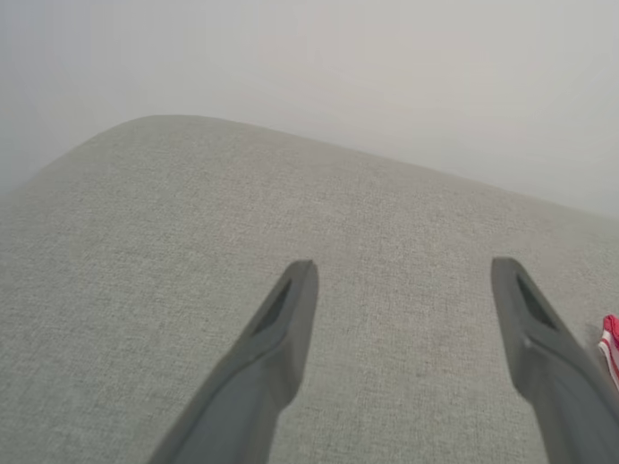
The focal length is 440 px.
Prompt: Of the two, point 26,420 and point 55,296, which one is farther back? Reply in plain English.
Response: Looks like point 55,296.

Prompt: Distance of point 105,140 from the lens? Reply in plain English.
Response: That's 45.8 cm.

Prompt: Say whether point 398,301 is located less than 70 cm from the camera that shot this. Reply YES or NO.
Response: YES

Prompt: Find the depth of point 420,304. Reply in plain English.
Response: It's roughly 28.6 cm from the lens.

